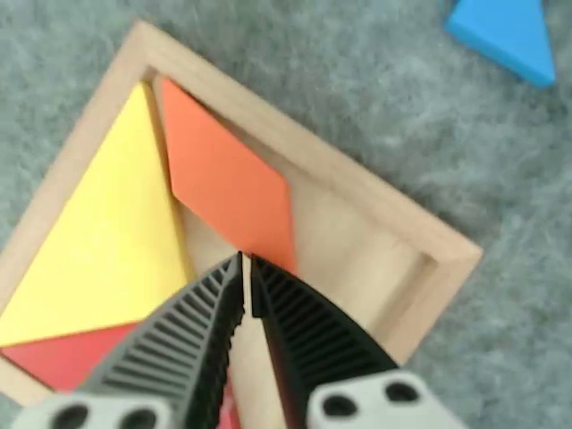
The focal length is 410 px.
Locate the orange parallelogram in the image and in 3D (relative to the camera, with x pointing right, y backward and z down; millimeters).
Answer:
[227,184], at (-14, -113, -7)

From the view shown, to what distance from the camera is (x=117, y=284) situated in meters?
0.118

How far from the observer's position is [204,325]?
0.092m

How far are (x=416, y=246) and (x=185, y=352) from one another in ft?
0.215

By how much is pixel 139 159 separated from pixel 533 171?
0.109 metres

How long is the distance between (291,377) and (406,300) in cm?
5.0

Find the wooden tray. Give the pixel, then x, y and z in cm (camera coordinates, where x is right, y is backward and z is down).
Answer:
(348,184), at (1.9, -11.1, -0.7)

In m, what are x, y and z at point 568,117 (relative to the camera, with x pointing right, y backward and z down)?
(0.079, -0.109, -0.025)

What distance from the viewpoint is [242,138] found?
0.382 ft

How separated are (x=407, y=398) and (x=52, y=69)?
0.128m

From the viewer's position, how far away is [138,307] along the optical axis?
0.118 m

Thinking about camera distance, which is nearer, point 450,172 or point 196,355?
point 196,355

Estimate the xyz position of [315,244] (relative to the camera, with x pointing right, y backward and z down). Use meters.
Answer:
(0.011, -0.118, 0.010)

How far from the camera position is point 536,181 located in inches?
4.40

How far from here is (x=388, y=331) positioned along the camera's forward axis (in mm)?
117

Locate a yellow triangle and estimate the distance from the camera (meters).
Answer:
(108, 223), 0.117 meters

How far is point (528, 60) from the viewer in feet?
0.347

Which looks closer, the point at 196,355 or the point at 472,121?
the point at 196,355

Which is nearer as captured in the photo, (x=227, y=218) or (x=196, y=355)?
(x=196, y=355)

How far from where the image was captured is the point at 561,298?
0.116m
